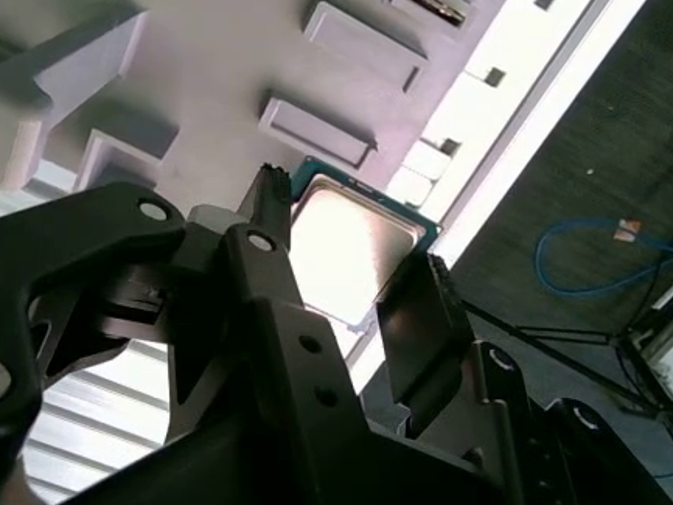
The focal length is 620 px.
### Can you tell how much farther the camera is from the cpu near <350, 247> than from the spot at <314, 504>, in millimeters? Reply in plain English.
Behind the spot at <314, 504>, at a greater camera distance, sits the cpu near <350, 247>, by 87 millimeters.

### distance from camera to the tray near <195, 6>, in millimeters? Reply in plain English.
The distance between the lens and the tray near <195, 6> is 281 millimeters.

### quick check: the spot at <247, 277> or the spot at <292, 449> closer to cam? Reply in plain English.
Between the spot at <292, 449> and the spot at <247, 277>, the nearer to the camera turns out to be the spot at <292, 449>.

### From where the camera stands, is the spot at <471, 292> or the spot at <331, 34> closer? Reply in plain English.
Weighing the spot at <471, 292> against the spot at <331, 34> for camera distance, the nearer is the spot at <331, 34>.

### Report the depth value at the spot at <411, 151>. Give it in millimeters. Reply in plain English.
The camera is separated from the spot at <411, 151> by 323 millimeters.

### how far is it the tray near <195, 6> to the spot at <411, 151>
Give it in millimeters. Reply in plain English.
The distance of the tray near <195, 6> from the spot at <411, 151> is about 126 millimeters.

### Checking: how far is the spot at <627, 17> from my camera right now, in millimeters? Reply in plain English.
Measured from the camera, the spot at <627, 17> is 296 millimeters away.

